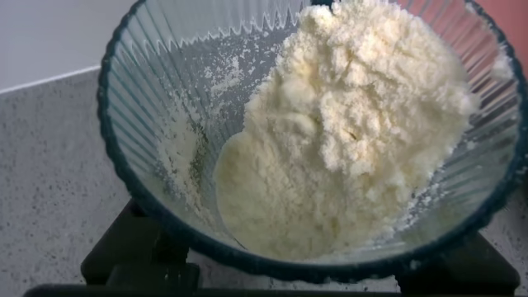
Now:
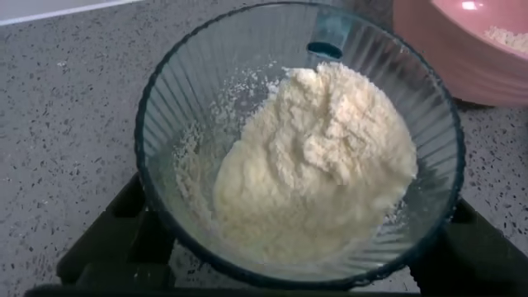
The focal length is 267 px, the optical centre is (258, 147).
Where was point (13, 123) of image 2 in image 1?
[91, 151]
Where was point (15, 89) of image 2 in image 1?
[89, 125]
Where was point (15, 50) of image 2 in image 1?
[86, 94]
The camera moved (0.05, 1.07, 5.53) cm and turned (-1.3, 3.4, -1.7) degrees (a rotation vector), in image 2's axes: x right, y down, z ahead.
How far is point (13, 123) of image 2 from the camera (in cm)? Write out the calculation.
Same point in image 1: (91, 151)
Lens distortion: small
Corrected for the turn = (91, 151) rotated by (1.3, -3.4, 1.7) degrees = (68, 140)
Parallax in x = 68 - 13 = 55 px
Pixels from centre = 68 - 258 = -190 px
Depth = (focal length * move right - pixels from centre * move ahead) / parallax = (267 * 0.05 - (-190) * 5.53) / 55 = (13.35 - (-1050.7)) / 55 = 1064.05 / 55 = 19.3 cm
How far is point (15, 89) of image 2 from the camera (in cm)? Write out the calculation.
Same point in image 1: (89, 125)
Lens distortion: small
Corrected for the turn = (89, 125) rotated by (1.3, -3.4, 1.7) degrees = (66, 112)
Parallax in x = 66 - 15 = 51 px
Pixels from centre = 66 - 258 = -192 px
Depth = (focal length * move right - pixels from centre * move ahead) / parallax = (267 * 0.05 - (-192) * 5.53) / 51 = (13.35 - (-1061.76)) / 51 = 1075.11 / 51 = 21.1 cm
